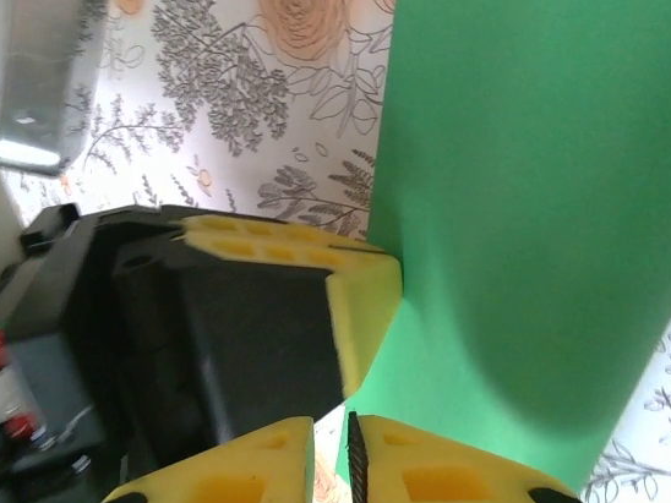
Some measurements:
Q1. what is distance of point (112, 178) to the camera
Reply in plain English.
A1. In this image, the depth of point (112, 178) is roughly 0.269 m.

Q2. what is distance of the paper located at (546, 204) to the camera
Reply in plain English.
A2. In this image, the depth of the paper located at (546, 204) is roughly 0.108 m.

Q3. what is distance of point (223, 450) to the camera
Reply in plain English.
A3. In this image, the depth of point (223, 450) is roughly 0.074 m.

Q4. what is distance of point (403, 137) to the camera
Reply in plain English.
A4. In this image, the depth of point (403, 137) is roughly 0.132 m.

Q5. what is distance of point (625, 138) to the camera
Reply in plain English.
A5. In this image, the depth of point (625, 138) is roughly 0.094 m.

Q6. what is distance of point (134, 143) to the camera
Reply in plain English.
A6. In this image, the depth of point (134, 143) is roughly 0.240 m.

